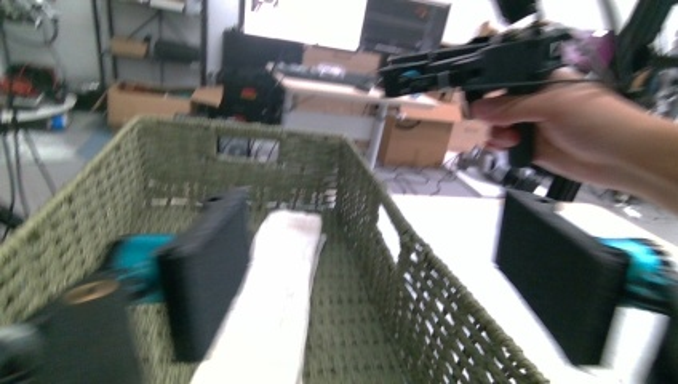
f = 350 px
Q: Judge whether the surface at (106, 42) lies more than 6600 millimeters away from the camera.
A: No
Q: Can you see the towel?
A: Yes
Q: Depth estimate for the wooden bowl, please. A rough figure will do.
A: Not found
